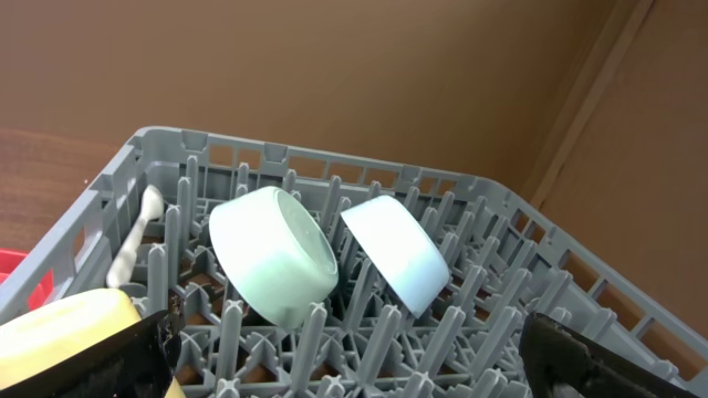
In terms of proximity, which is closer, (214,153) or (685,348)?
(685,348)

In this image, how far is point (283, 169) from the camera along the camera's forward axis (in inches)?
17.84

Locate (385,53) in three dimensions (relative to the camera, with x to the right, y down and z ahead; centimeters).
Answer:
(5.6, -23.0, 57.1)

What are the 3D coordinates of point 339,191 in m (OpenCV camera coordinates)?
(-0.015, -0.008, 0.464)

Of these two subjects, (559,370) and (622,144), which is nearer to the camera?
(559,370)

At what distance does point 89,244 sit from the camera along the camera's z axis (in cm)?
26.7

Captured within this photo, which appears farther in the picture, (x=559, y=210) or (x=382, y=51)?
(x=559, y=210)

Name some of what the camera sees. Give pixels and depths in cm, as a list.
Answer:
- white spoon [136, 237]: 34.0 cm

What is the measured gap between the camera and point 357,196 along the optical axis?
481 millimetres

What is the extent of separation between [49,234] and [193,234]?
17.5 cm

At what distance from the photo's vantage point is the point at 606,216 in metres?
0.590

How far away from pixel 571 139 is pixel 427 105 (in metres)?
0.300

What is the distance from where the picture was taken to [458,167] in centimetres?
68.5

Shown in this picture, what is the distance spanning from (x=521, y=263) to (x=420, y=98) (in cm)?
31.1

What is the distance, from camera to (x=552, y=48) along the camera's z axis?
61.5cm

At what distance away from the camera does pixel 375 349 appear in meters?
0.265

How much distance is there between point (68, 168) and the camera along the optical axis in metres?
0.462

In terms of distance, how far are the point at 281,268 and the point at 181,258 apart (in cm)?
15.8
